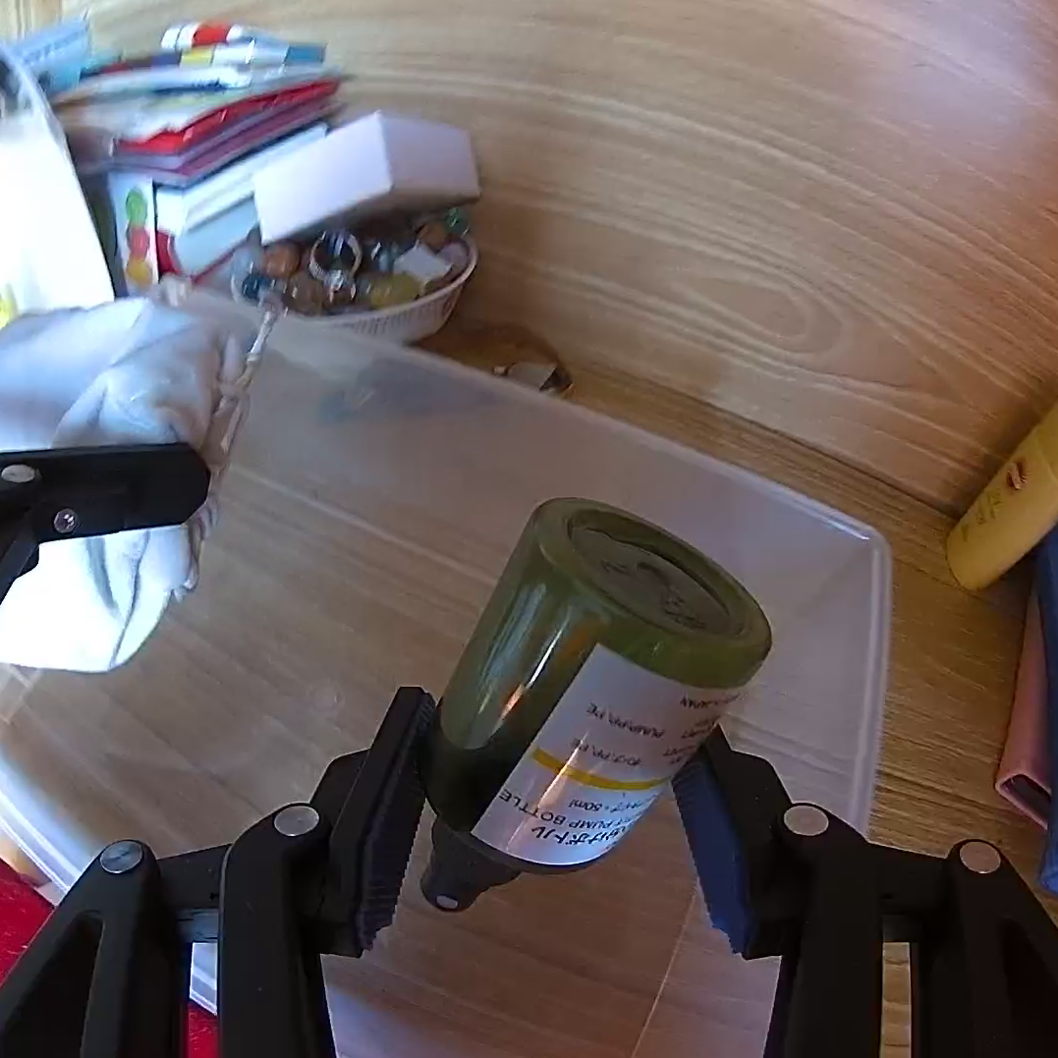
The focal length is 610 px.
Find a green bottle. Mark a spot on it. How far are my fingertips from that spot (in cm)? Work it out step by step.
Where the fingertips would meet: pixel (550, 723), depth ≈ 12.9 cm
Green bottle: pixel (605, 678), depth ≈ 7.4 cm
Ahead = object depth - fingertip depth = 7.4 - 12.9 = -5.5 cm
Right of the fingertips ≈ 0.6 cm
Down from the fingertips ≈ -2.1 cm
Distance = √(ahead² + right² + down²) = √((-5.5)² + 0.6² + (-2.1)²) = 5.9 cm
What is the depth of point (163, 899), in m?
0.06
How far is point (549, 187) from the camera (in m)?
0.23
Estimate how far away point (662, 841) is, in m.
0.16
